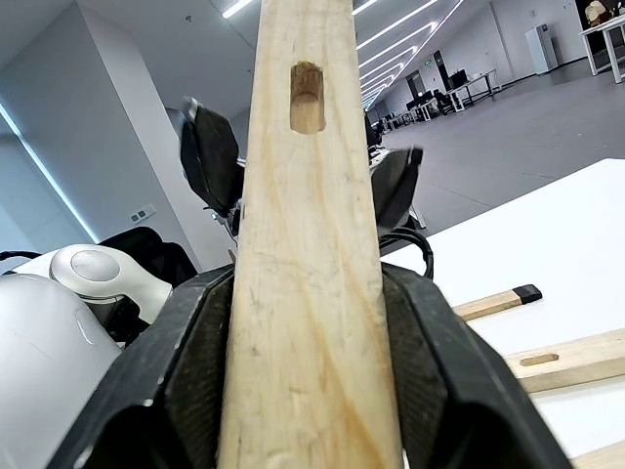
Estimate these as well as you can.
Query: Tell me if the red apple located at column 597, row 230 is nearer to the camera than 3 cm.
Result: not in this picture
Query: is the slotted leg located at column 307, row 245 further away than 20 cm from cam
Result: no
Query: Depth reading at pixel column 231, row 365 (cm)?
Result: 7.0 cm
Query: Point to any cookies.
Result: not visible
